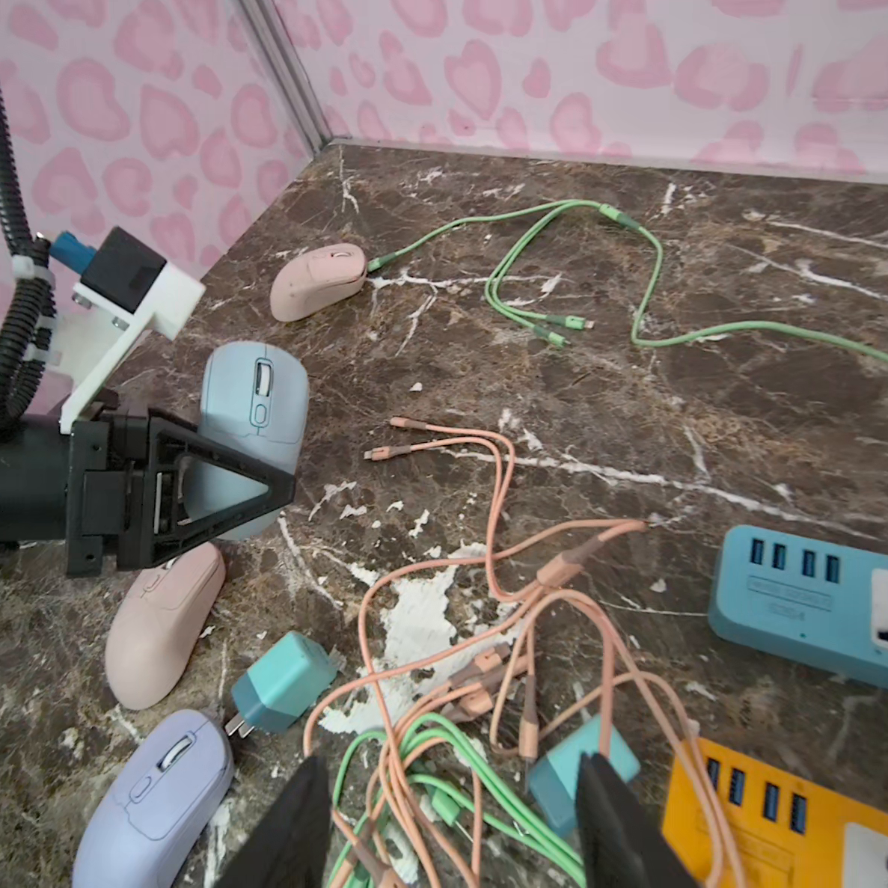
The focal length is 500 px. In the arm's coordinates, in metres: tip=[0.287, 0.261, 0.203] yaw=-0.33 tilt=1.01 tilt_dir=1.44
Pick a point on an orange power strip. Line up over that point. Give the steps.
Orange power strip: at (784, 837)
Where the gripper would land: (568, 738)
Gap right in the image ≈ 0.084 m
Gap up in the image ≈ -0.033 m
Image right, in the arm's axes = (cos(yaw), sin(yaw)) = (cos(-0.33), sin(-0.33)) = (0.946, -0.324)
Image up, in the arm's axes = (-sin(yaw), cos(yaw)) = (0.324, 0.946)
Move = gap right × image right + gap up × image up = 0.084 × (0.946, -0.324) + (-0.033) × (0.324, 0.946) = (0.069, -0.058) m
Goal = tip + move = (0.287, 0.261) + (0.069, -0.058) = (0.356, 0.203) m
Distance to move = √(0.069² + (-0.058)²) = 0.090 m
Lined up already (within 0.02 m)? 0.090 ≥ 0.02, so no
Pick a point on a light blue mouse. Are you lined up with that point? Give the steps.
Light blue mouse: at (253, 396)
Where the gripper would land: (568, 738)
Gap right in the image ≈ -0.129 m
Gap up in the image ≈ 0.142 m
Image right, in the arm's axes = (cos(yaw), sin(yaw)) = (cos(-0.33), sin(-0.33)) = (0.946, -0.324)
Image up, in the arm's axes = (-sin(yaw), cos(yaw)) = (0.324, 0.946)
Move = gap right × image right + gap up × image up = -0.129 × (0.946, -0.324) + 0.142 × (0.324, 0.946) = (-0.076, 0.176) m
Goal = tip + move = (0.287, 0.261) + (-0.076, 0.176) = (0.211, 0.437) m
Distance to move = √((-0.076)² + 0.176²) = 0.192 m
Lined up (within 0.02 m)? 0.192 ≥ 0.02, so no
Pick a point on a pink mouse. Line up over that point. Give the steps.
Pink mouse: at (167, 628)
Where the gripper would land: (568, 738)
Gap right in the image ≈ -0.256 m
Gap up in the image ≈ 0.059 m
Image right, in the arm's axes = (cos(yaw), sin(yaw)) = (cos(-0.33), sin(-0.33)) = (0.946, -0.324)
Image up, in the arm's axes = (-sin(yaw), cos(yaw)) = (0.324, 0.946)
Move = gap right × image right + gap up × image up = -0.256 × (0.946, -0.324) + 0.059 × (0.324, 0.946) = (-0.223, 0.139) m
Goal = tip + move = (0.287, 0.261) + (-0.223, 0.139) = (0.064, 0.400) m
Distance to move = √((-0.223)² + 0.139²) = 0.263 m
Lined up already (within 0.02 m)? 0.263 ≥ 0.02, so no
